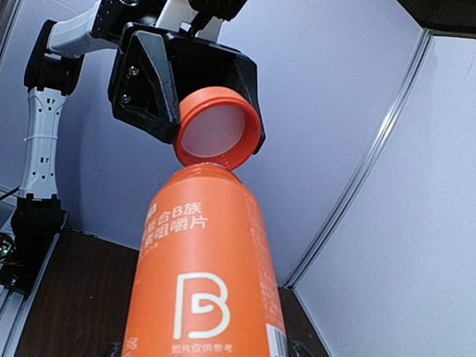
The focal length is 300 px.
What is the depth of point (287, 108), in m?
0.718
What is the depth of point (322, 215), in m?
0.883
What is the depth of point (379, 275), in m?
0.663
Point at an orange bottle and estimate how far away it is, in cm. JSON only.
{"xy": [205, 343], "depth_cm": 6.6}
